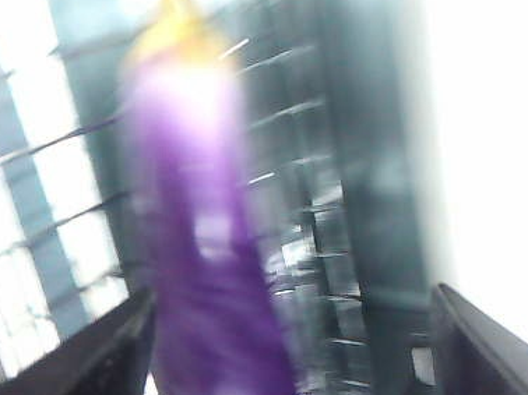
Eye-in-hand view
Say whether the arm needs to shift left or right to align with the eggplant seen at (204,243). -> left
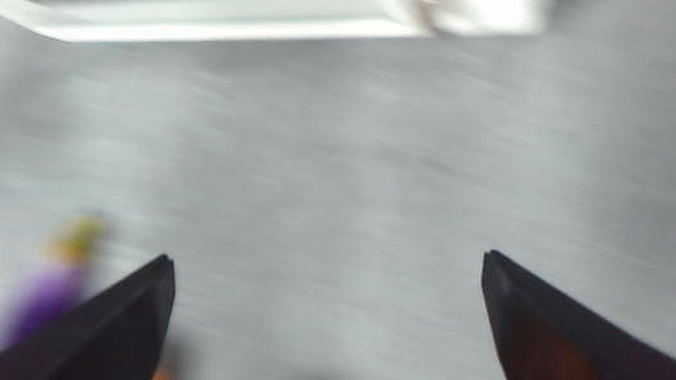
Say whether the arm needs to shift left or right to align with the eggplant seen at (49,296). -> left
